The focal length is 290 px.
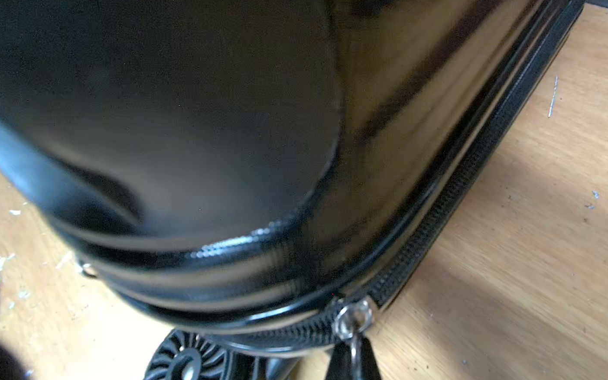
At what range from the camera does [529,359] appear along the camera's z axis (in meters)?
0.14

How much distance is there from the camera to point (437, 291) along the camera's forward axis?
174 mm

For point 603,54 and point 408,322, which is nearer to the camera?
point 408,322

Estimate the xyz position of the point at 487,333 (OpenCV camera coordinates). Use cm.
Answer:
(10.6, 7.7, 15.6)

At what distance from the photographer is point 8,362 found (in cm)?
22.3

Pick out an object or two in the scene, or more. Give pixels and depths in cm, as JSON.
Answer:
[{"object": "wheel", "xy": [184, 376], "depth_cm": 13.5}]

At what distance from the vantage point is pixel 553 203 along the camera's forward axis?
18.5 centimetres

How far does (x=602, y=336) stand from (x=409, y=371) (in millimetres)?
107

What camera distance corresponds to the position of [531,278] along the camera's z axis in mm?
165

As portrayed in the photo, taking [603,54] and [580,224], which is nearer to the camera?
[580,224]

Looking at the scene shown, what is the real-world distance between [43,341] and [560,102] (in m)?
0.43

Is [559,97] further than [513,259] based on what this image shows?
Yes

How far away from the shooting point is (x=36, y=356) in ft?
0.72

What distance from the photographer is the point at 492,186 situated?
0.20 meters

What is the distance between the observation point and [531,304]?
15.7 cm

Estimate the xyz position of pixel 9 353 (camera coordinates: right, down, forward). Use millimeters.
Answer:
(-199, 105, 226)

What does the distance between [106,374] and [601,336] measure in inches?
11.64

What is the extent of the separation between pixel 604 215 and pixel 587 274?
0.150ft
